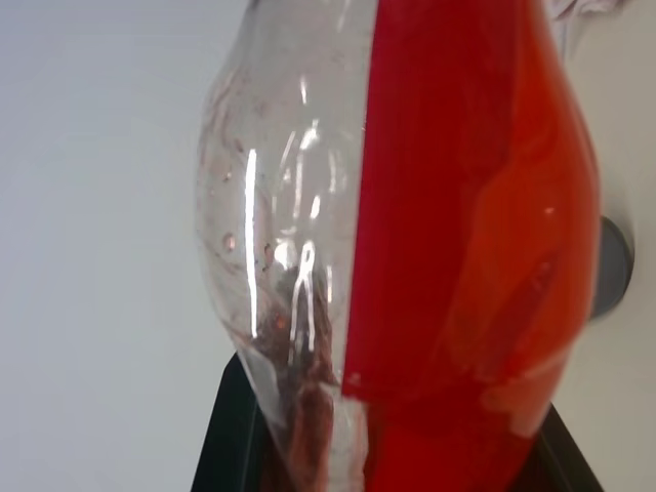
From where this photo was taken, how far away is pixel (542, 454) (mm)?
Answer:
65 millimeters from the camera.
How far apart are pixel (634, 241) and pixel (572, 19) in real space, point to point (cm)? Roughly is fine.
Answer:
It comes to 27 centimeters.
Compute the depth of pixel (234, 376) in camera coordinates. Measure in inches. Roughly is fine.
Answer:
Pixel (234, 376) sits about 3 inches away.
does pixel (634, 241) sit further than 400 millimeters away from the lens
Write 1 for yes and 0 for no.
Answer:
0
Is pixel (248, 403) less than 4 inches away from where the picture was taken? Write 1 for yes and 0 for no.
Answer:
1
